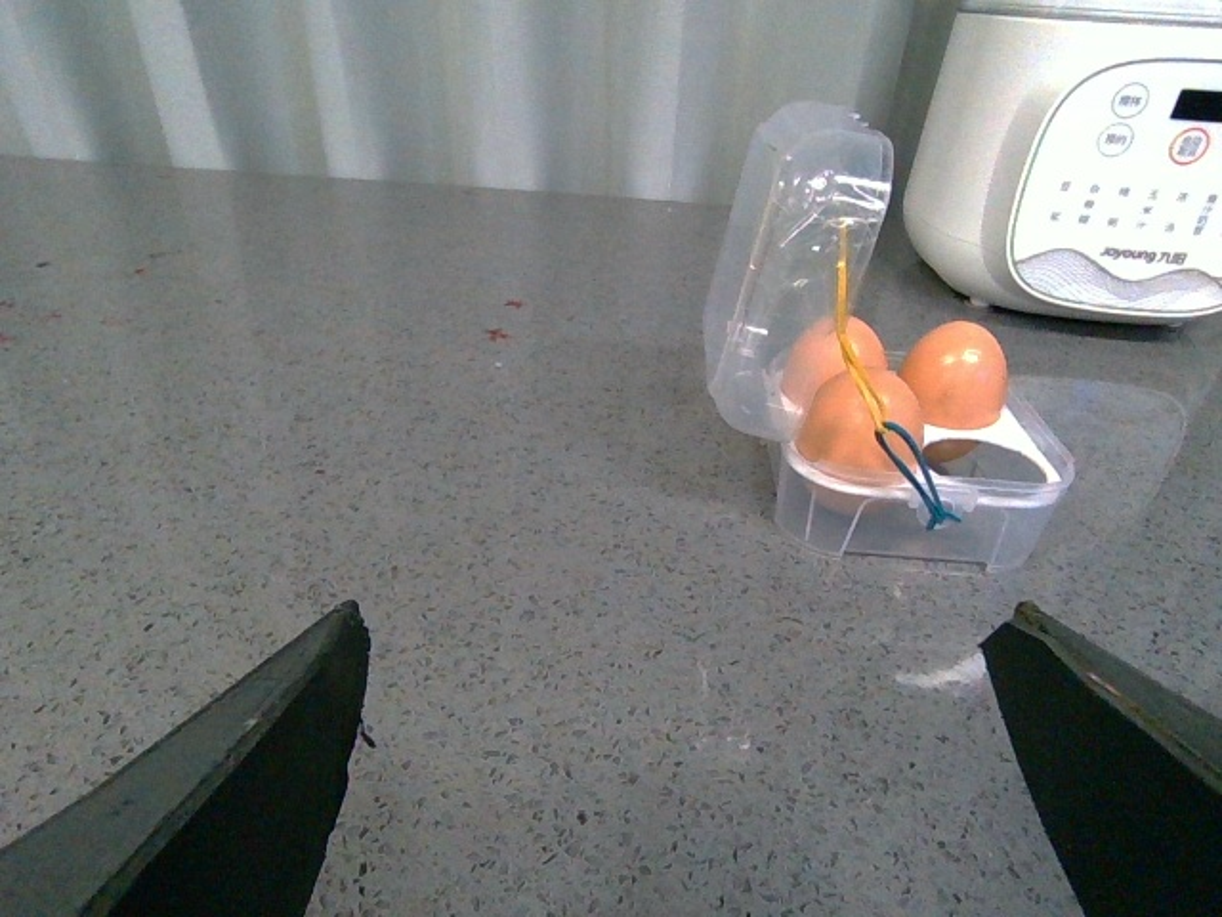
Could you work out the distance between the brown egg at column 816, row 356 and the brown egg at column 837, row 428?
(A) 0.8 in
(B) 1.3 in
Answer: B
